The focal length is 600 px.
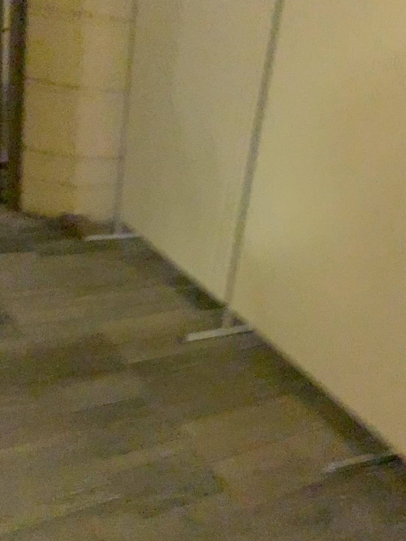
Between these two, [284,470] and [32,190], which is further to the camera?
[32,190]

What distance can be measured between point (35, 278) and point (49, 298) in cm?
22

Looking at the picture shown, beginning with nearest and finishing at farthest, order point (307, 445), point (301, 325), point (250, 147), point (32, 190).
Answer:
point (307, 445) → point (301, 325) → point (250, 147) → point (32, 190)

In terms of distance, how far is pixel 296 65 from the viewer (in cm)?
213

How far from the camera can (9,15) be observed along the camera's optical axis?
352 cm

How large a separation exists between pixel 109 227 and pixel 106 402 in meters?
1.80

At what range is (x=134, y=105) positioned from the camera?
331 centimetres

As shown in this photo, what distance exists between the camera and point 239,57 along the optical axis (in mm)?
2425

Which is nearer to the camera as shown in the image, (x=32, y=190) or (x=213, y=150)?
(x=213, y=150)

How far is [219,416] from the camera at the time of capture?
2.13 metres

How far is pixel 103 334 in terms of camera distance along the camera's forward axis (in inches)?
100

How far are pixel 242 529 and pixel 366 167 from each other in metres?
1.13

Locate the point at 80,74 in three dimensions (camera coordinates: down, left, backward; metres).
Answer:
(-1.15, 0.72, -3.49)

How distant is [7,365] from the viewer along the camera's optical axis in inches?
87.8

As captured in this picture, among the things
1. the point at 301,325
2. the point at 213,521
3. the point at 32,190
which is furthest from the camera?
the point at 32,190

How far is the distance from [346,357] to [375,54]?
0.98 metres

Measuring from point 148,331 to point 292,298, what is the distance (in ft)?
2.30

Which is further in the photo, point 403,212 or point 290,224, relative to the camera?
point 290,224

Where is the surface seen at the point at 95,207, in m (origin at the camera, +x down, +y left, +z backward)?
(-0.41, 0.69, -3.85)

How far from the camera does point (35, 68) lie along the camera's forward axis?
3.50m

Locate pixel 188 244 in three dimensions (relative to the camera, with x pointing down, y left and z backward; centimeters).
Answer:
(-13, 7, -293)

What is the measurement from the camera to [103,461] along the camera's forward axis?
6.04ft

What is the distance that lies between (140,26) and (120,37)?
0.28 metres
